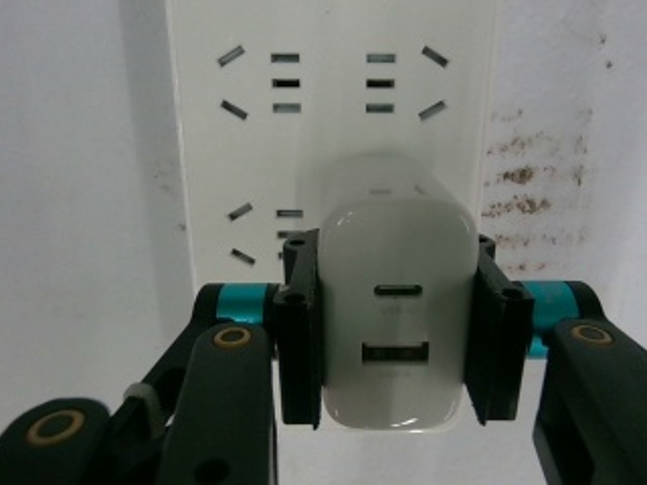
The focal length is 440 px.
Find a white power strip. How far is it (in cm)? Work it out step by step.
Location: (320, 81)
Endpoints: (182, 141), (482, 141)
Size in the image = 482 − 182 = 300 px
True size ≈ 8.2 cm
Distance = focal length × true size ÷ size in the image = 440 × 8.2 ÷ 300 = 12.0 cm
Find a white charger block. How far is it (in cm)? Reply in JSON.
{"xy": [397, 233], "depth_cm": 8.3}
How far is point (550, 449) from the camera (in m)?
0.070
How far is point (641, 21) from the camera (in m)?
0.138
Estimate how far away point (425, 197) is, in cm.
8.3
